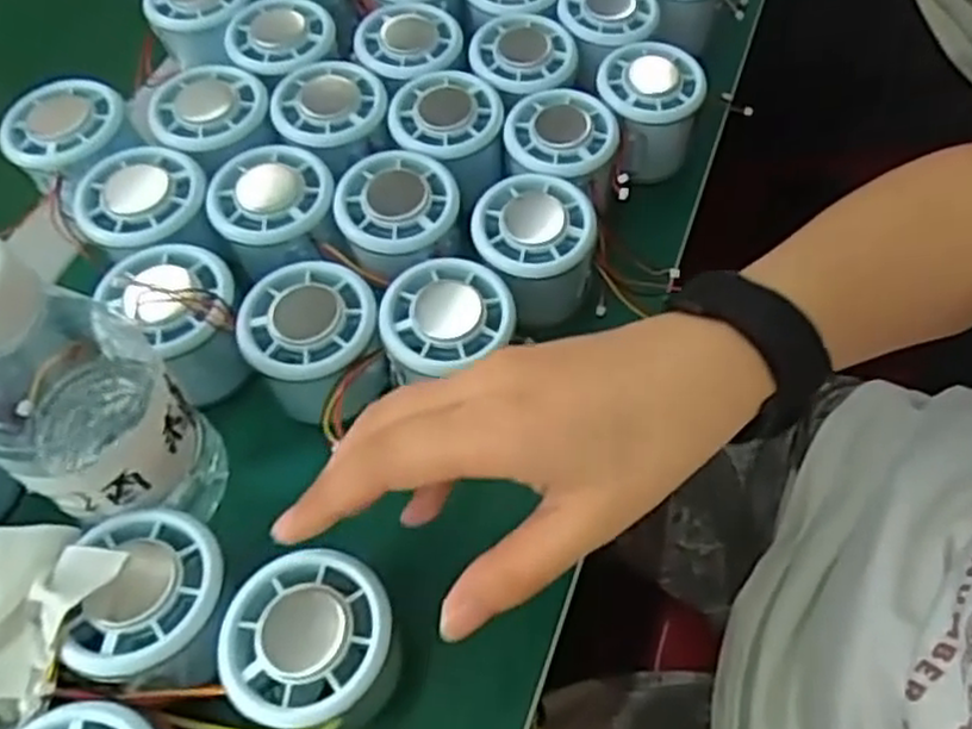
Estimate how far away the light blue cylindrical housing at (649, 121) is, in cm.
47.1
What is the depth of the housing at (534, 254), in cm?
41.8
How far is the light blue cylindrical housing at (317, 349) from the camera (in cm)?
38.5
